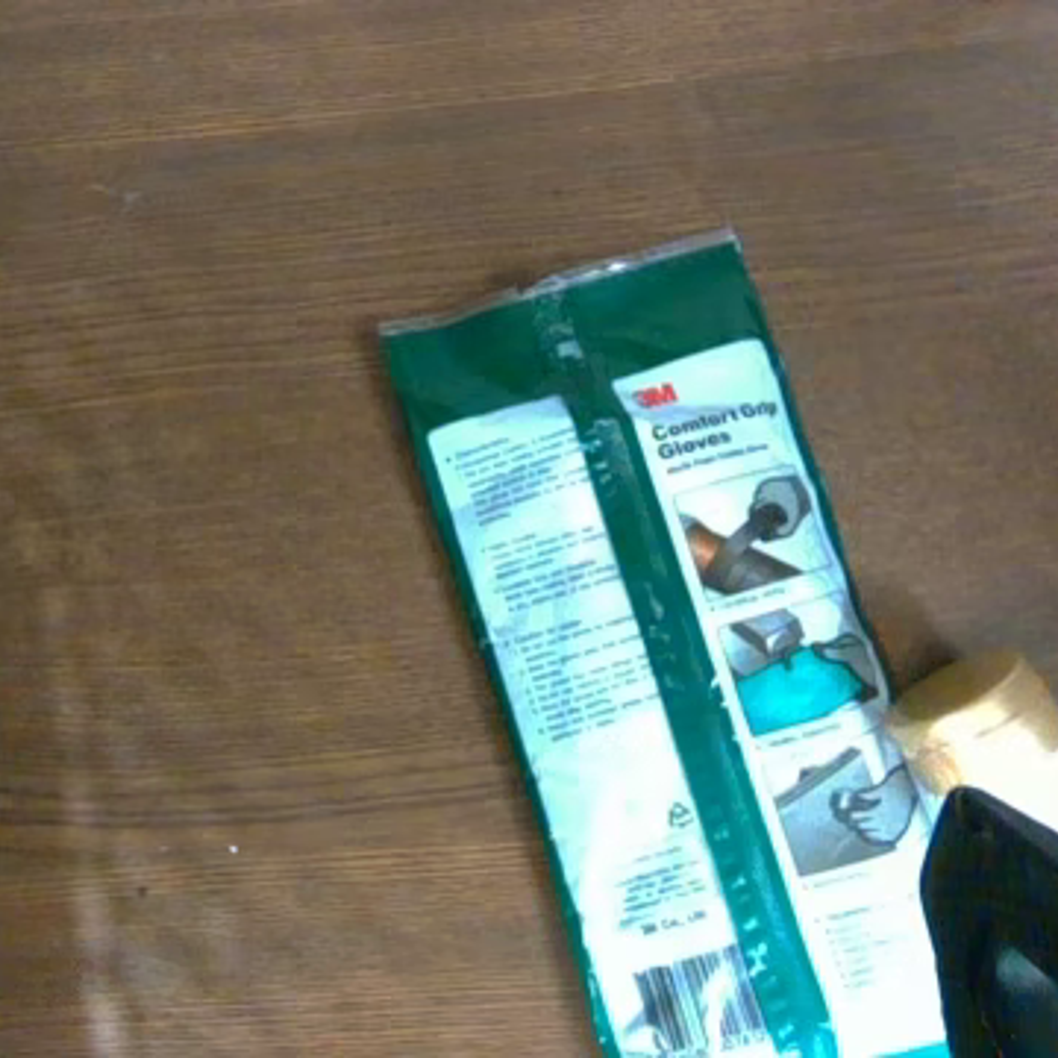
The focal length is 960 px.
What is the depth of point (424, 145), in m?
0.380
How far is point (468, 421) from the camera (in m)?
0.351
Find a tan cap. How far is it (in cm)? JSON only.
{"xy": [983, 718], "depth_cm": 29.4}
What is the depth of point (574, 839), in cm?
32.6
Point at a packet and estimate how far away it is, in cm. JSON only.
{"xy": [630, 501], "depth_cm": 33.9}
